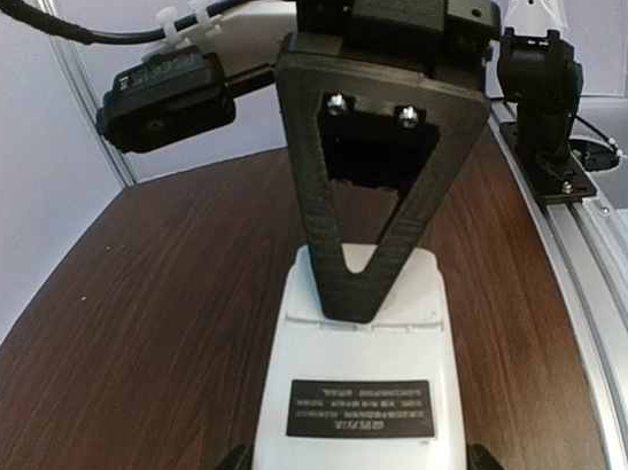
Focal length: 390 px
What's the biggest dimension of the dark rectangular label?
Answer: Approximately 36 millimeters.
